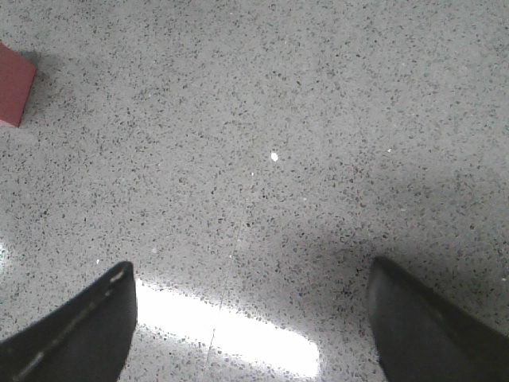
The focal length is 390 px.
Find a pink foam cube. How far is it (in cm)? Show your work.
Pixel: (17, 71)
Edges: (17, 53), (17, 126)
Apparent size = 126 - 53 = 73 px
True size ≈ 6.2 cm
Depth = focal length * true size / apparent size = 390 * 6.2 / 73 = 33.1 cm
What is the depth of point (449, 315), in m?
0.083
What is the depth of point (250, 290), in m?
0.282
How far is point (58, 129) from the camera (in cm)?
34.6
